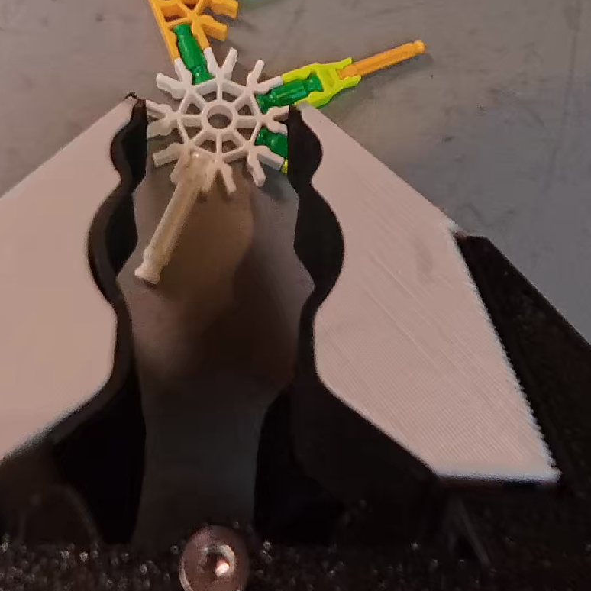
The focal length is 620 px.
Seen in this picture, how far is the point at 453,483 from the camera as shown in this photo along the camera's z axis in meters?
0.070

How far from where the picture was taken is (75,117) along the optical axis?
145mm

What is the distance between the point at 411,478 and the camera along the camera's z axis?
71 mm

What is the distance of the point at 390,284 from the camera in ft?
0.295

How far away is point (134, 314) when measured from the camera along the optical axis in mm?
145

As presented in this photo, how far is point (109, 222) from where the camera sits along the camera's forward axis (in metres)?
0.096

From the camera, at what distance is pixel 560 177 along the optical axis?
166 mm

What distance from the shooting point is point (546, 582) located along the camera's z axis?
6.4 centimetres
